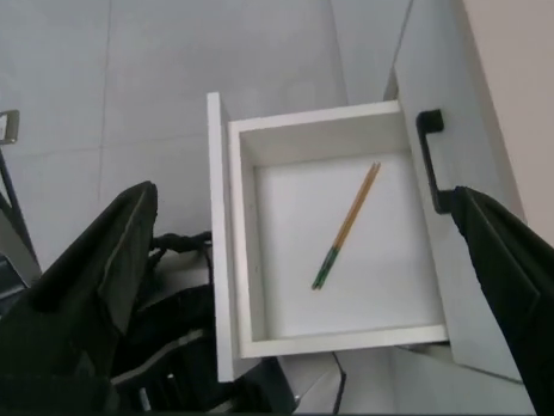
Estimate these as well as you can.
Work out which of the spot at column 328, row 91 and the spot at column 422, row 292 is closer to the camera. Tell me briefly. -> The spot at column 422, row 292, it seems.
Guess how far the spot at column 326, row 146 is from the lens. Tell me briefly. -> 617 mm or so.
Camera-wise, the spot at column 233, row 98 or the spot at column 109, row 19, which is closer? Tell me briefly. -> The spot at column 233, row 98 is nearer.
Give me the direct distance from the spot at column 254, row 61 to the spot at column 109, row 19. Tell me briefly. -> Just about 580 mm.
